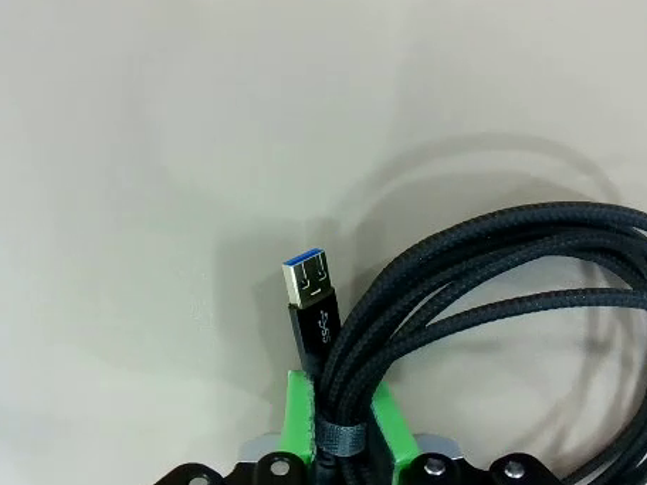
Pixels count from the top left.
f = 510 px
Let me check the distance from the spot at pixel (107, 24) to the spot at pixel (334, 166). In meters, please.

Around 0.080 meters

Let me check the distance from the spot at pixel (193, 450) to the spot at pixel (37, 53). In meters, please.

Around 0.145 meters

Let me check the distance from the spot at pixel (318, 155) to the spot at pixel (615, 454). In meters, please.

Around 0.150 meters

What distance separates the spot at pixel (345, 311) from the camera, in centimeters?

Around 15.3 centimeters

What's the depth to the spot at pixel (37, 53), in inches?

Around 5.4 inches

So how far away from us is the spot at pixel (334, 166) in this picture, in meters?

Around 0.142 meters

